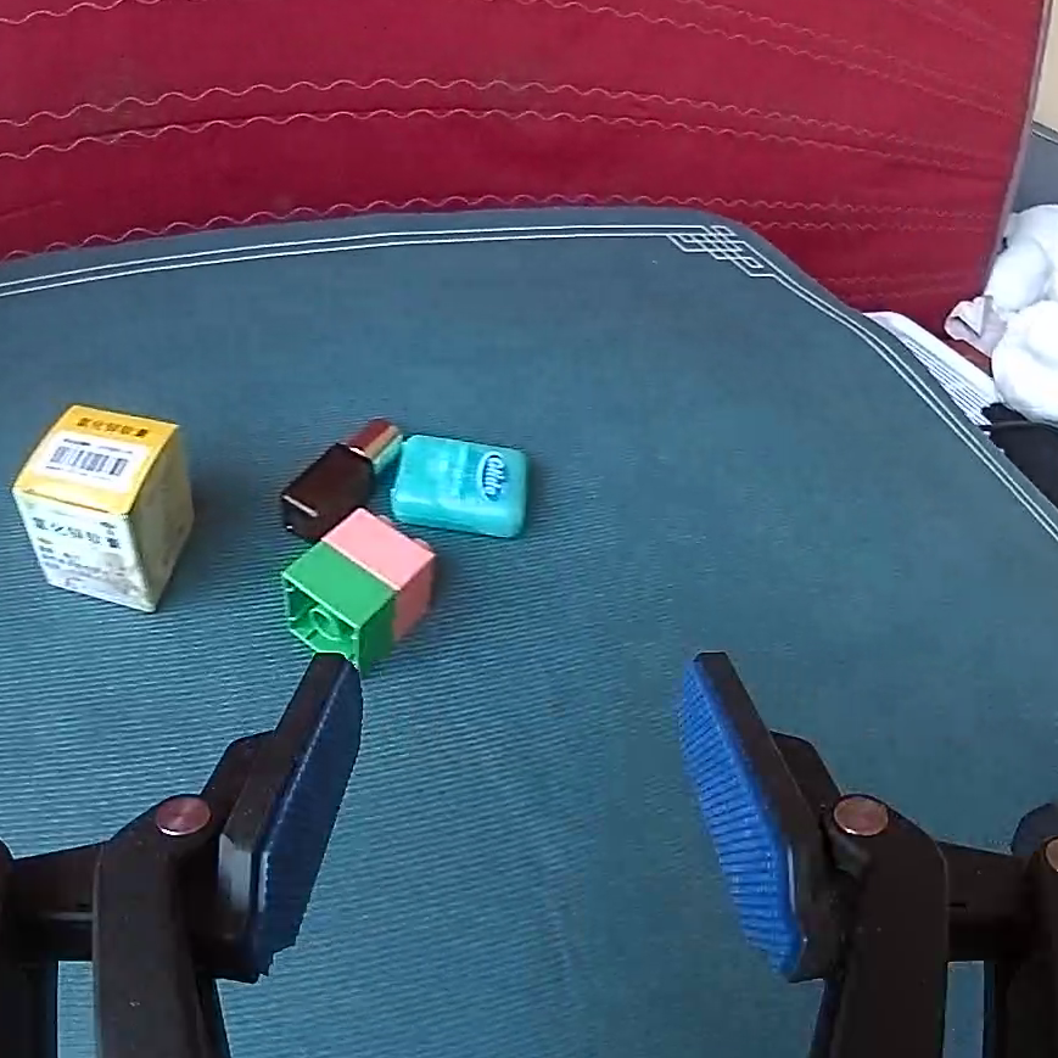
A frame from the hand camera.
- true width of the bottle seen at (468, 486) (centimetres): 4.9
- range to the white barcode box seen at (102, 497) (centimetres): 20.1
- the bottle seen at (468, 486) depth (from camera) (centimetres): 28.1
